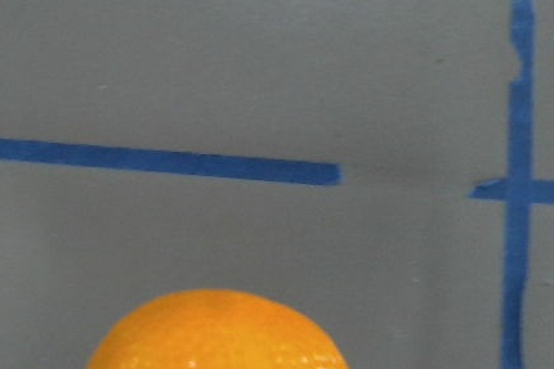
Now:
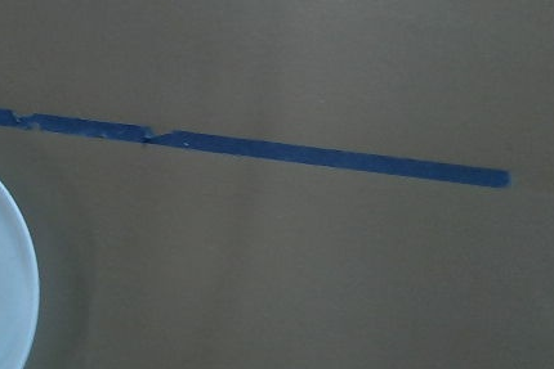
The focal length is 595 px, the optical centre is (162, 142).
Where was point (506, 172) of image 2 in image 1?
[336, 166]
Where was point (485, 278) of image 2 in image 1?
[312, 302]
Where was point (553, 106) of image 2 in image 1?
[393, 77]
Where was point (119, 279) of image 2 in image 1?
out of view
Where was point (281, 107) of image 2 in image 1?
[54, 97]
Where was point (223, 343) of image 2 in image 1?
out of view
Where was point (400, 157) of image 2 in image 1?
[201, 152]
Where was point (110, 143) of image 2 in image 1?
out of view
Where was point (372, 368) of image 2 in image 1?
out of view
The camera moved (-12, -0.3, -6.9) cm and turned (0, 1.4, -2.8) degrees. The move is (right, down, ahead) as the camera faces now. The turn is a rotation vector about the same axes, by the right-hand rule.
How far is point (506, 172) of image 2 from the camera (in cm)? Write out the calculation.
Match in image 1: (336, 166)
Lens distortion: small
With the camera's turn undone = (336, 166) rotated by (0, -1.4, 2.8) degrees = (319, 174)
Shift in x = 319 − 506 = -187 px
Pixels from centre = 319 − 162 = 157 px
Depth = (focal length × move right − pixels from centre × move ahead) ÷ shift = (595 × (-12) − 157 × (-6.9)) ÷ (-187) = (-7140 − (-1083.3)) ÷ (-187) = -6056.7 ÷ (-187) = 32.4 cm
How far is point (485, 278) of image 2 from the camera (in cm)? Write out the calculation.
Match in image 1: (312, 302)
Lens distortion: small
With the camera's turn undone = (312, 302) rotated by (0, -1.4, 2.8) degrees = (289, 308)
Shift in x = 289 − 485 = -196 px
Pixels from centre = 289 − 162 = 127 px
Depth = (focal length × move right − pixels from centre × move ahead) ÷ shift = (595 × (-12) − 127 × (-6.9)) ÷ (-196) = (-7140 − (-876.3)) ÷ (-196) = -6263.7 ÷ (-196) = 32.0 cm
